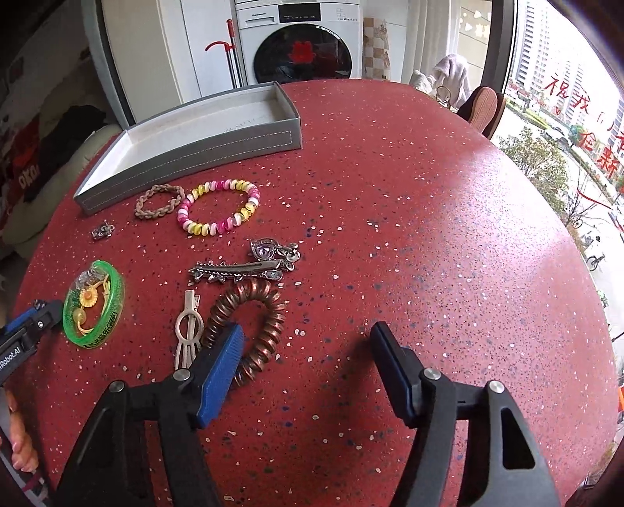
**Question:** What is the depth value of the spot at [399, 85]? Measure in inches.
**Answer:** 15.9

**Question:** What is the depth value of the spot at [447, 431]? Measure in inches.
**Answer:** 1.8

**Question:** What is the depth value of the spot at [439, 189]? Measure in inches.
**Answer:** 7.5

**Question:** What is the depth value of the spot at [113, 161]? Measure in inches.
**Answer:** 10.5

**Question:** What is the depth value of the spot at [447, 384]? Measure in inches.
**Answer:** 2.6

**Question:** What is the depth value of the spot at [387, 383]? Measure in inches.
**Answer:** 3.4

